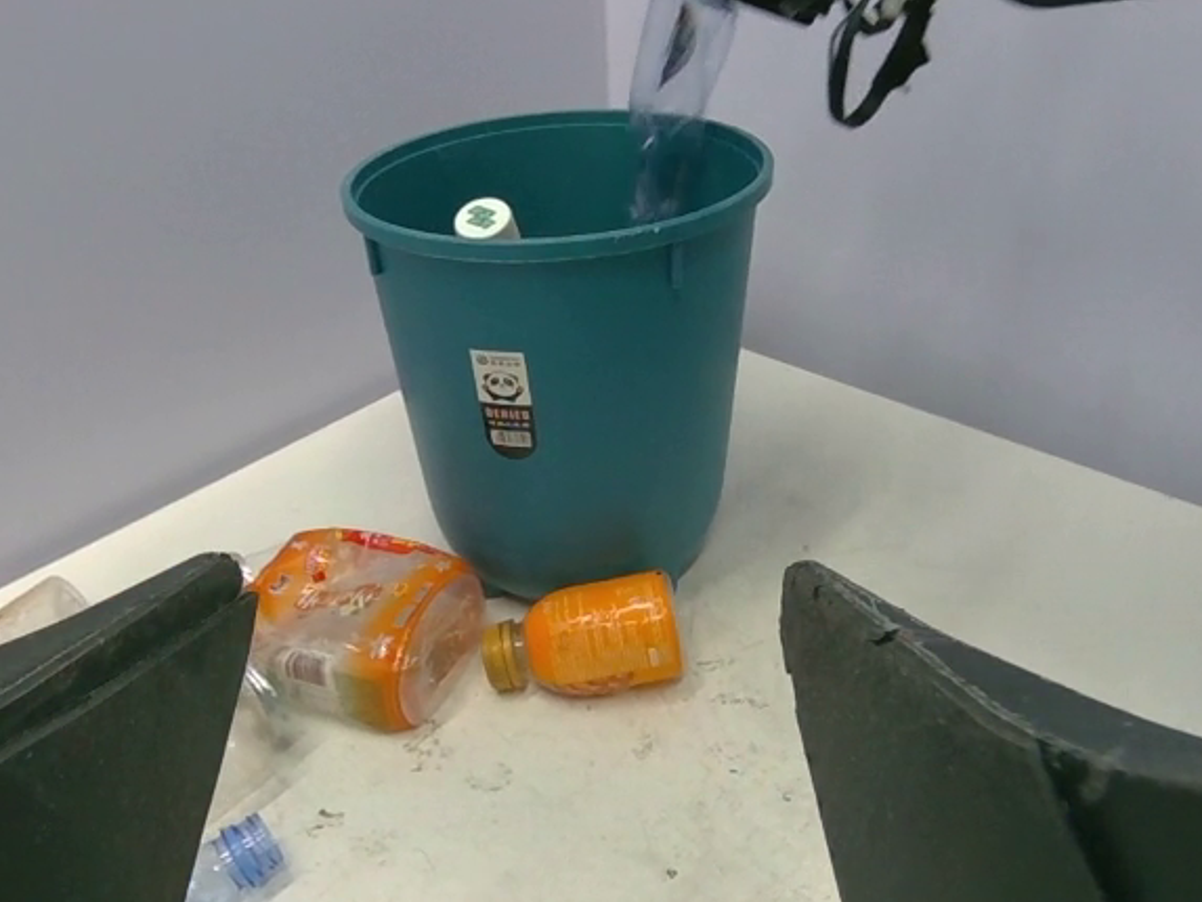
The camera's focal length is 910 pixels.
(1) What's the distance from my viewpoint to the small orange bottle near x=592, y=645? Use a full sentence.
Solution: The distance between the lens and the small orange bottle near x=592, y=645 is 52.1 centimeters.
(2) Give the true size of the small orange bottle near x=592, y=645 along its longest axis. Use a full sentence.
Solution: The longest visible dimension of the small orange bottle near x=592, y=645 is 11.6 centimeters.
(3) Let me know the depth of the crushed blue-labelled bottle near x=240, y=865. Use a full sentence.
Solution: The crushed blue-labelled bottle near x=240, y=865 lies at roughly 44.1 centimeters from the camera.
(4) Can I get the width of the small orange bottle near x=592, y=645? Use a full sentence.
Solution: The estimated width of the small orange bottle near x=592, y=645 is 6.3 centimeters.
